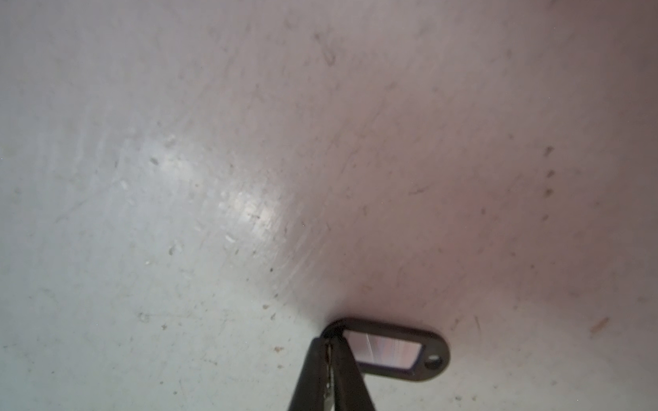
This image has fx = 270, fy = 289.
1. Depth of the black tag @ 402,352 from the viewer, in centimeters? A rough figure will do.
10 centimeters
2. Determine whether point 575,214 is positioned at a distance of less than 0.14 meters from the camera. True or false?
True
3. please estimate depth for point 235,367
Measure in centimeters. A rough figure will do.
11 centimeters
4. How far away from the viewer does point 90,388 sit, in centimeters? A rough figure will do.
13 centimeters
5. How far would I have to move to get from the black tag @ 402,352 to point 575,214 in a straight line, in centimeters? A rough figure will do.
7 centimeters
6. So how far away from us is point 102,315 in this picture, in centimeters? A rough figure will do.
11 centimeters
